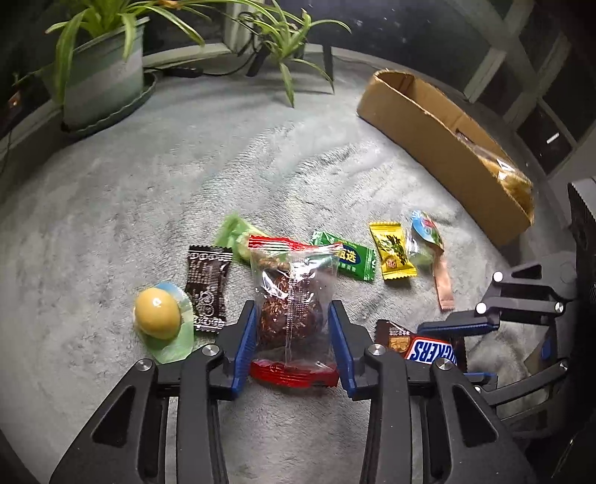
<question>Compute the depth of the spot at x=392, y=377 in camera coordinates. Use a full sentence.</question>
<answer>The distance from the camera to the spot at x=392, y=377 is 6.2 centimeters.</answer>
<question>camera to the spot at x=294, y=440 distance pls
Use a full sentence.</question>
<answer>Looking through the camera, the spot at x=294, y=440 is about 9.9 centimeters away.</answer>
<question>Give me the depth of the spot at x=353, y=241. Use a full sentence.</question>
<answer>Looking through the camera, the spot at x=353, y=241 is about 16.5 centimeters away.</answer>
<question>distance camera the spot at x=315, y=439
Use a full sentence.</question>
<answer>The distance from the camera to the spot at x=315, y=439 is 10.1 centimeters.</answer>
